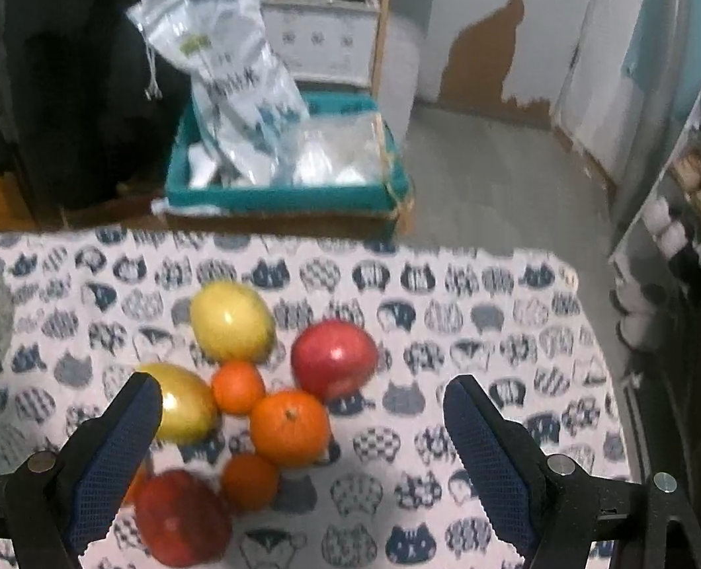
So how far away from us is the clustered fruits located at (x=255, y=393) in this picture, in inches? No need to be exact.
12 inches.
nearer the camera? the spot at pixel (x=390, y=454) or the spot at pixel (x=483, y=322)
The spot at pixel (x=390, y=454).
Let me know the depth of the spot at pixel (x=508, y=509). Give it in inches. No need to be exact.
3 inches.
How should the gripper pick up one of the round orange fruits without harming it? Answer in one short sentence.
Close the jaws gently around its sides and lift slowly so the fruit isn't squashed.
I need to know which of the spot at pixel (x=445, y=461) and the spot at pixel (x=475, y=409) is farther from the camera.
The spot at pixel (x=445, y=461).
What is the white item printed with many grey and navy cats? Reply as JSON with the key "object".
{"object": "tablecloth"}
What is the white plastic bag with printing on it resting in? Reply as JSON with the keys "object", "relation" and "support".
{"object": "white plastic bag", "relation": "in", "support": "teal bin"}
